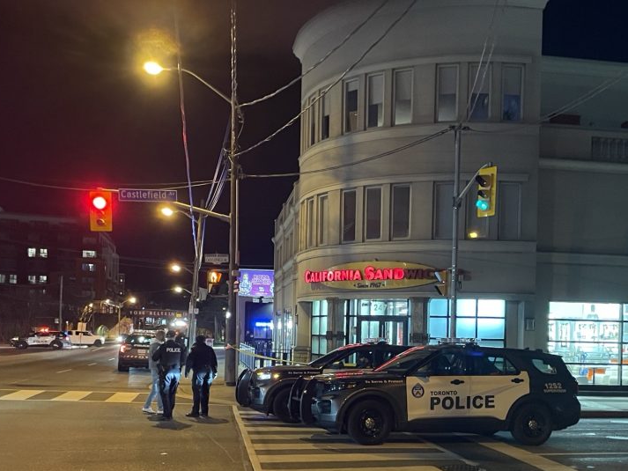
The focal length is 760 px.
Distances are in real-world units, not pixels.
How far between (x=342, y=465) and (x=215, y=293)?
3703cm

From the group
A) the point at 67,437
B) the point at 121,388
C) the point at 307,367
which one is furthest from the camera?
the point at 121,388

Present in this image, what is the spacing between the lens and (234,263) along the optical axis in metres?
22.1

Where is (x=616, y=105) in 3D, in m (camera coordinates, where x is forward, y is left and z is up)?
(24.94, -10.17, 4.38)

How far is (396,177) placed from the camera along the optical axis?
23.7 metres

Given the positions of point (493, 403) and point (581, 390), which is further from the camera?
point (581, 390)

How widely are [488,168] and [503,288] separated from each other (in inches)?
231

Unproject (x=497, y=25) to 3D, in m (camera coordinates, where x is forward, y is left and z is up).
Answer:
(22.82, -5.56, 6.40)

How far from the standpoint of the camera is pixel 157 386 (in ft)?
50.1

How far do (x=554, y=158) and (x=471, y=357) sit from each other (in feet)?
40.1

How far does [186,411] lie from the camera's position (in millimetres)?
16639

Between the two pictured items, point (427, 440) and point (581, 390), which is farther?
point (581, 390)

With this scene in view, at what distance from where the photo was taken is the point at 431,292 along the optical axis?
2309 cm

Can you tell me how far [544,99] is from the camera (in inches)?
968

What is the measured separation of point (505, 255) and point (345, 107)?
286 inches

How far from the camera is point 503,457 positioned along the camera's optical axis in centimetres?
1131

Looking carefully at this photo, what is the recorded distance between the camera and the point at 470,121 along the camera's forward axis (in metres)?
22.9

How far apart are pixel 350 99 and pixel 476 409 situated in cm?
1491

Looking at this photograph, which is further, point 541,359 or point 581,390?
point 581,390

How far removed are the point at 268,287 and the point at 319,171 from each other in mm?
18216

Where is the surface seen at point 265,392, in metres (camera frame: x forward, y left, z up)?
(15.15, 0.95, -3.10)

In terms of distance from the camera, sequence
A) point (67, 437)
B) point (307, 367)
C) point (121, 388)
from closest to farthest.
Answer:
point (67, 437) → point (307, 367) → point (121, 388)

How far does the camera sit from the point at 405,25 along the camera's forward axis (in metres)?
23.6
